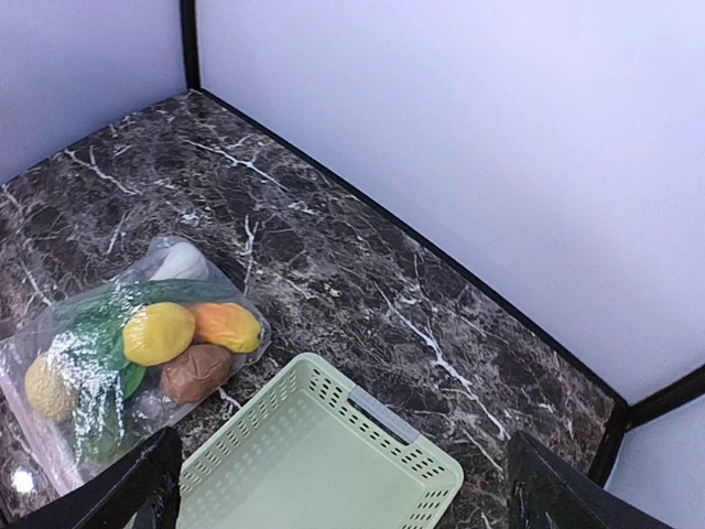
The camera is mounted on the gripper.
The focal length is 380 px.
1. Estimate the camera's range to the bag at 121,342. A rough figure will do.
35 cm
2. Which one is less deep in the scene, the basket at 380,413 or the point at 388,73?
The basket at 380,413
3. From where this photo was taken, how far away is the point at 190,161? A rough figure will do.
65 cm
4. Work out how far the basket at 380,413 is from the bag at 121,342. A rough figure will do.
28 cm
5. Report the point-to-point distance between the point at 388,73 and the point at 365,422. A rough figure will do.
46 cm
